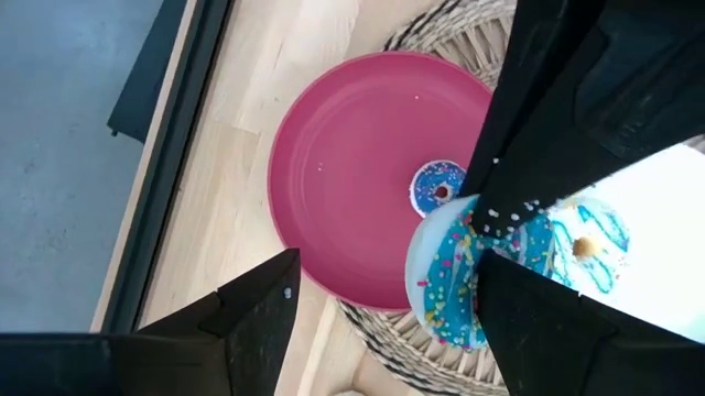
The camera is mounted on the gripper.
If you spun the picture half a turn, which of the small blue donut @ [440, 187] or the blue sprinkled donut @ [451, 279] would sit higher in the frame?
The blue sprinkled donut.

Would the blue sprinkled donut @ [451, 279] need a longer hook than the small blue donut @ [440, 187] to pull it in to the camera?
No.

